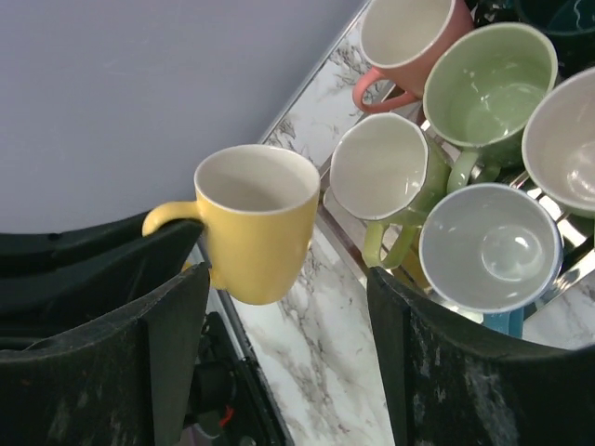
In the image, which direction should the yellow mug @ (255, 204) be nudged to increase its distance from the light green mug @ (493, 78), left or right?
[A] left
[B] right
=> [A] left
Making a two-panel strip of the yellow mug @ (255, 204) and the light green mug @ (493, 78) arranged as they are in the photo, which panel goes on the right, the light green mug @ (493, 78) or the yellow mug @ (255, 204)?
[A] the yellow mug
[B] the light green mug
=> [B] the light green mug
In a y-up frame laid over the photo, is the y component of the offset vector from the yellow mug @ (255, 204) toward the light green mug @ (493, 78) negative or positive?
[A] positive
[B] negative
=> [A] positive
